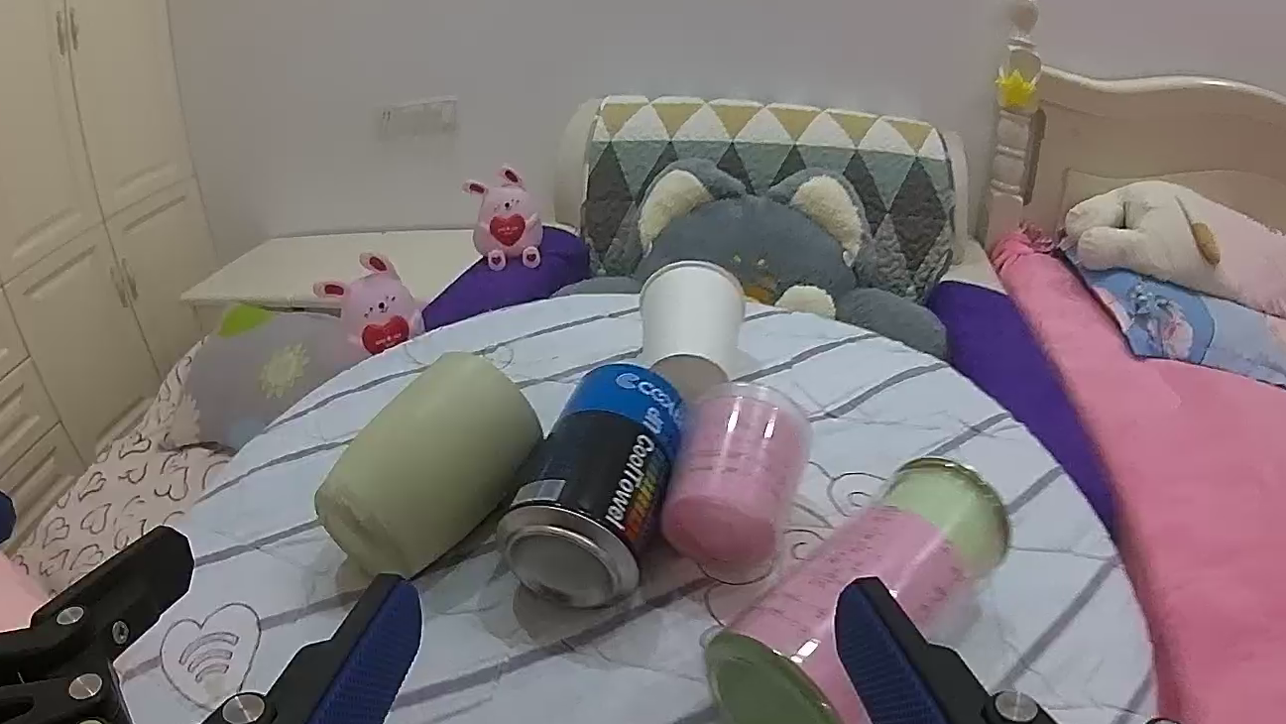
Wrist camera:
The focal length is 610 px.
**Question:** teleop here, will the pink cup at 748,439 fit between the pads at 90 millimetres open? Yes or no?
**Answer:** yes

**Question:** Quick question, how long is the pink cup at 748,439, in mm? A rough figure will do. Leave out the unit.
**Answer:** 84

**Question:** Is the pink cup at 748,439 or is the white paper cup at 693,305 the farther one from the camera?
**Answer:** white paper cup

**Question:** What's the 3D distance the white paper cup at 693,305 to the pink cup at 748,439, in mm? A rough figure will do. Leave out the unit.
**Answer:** 128

